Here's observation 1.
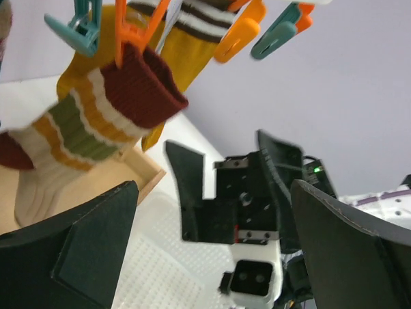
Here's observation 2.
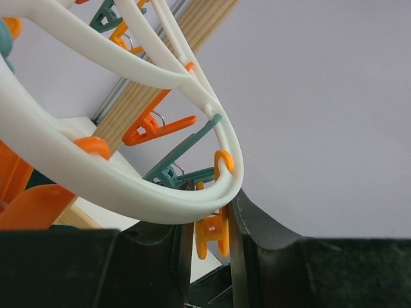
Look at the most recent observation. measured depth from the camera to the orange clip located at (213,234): 13.3 cm
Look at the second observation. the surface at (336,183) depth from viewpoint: 72.2 cm
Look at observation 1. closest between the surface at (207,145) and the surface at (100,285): the surface at (100,285)
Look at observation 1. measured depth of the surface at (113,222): 11.6 cm
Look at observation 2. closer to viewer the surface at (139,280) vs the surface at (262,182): the surface at (139,280)
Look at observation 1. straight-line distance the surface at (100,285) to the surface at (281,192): 16.7 cm
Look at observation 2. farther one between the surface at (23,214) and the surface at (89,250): the surface at (23,214)
